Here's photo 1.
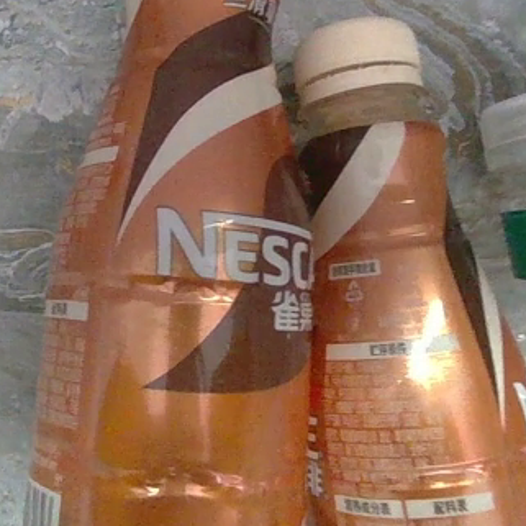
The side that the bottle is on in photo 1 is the left.
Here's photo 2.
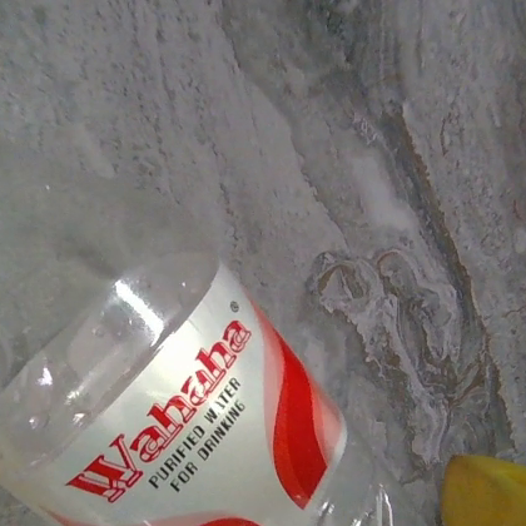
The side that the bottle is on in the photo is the left.
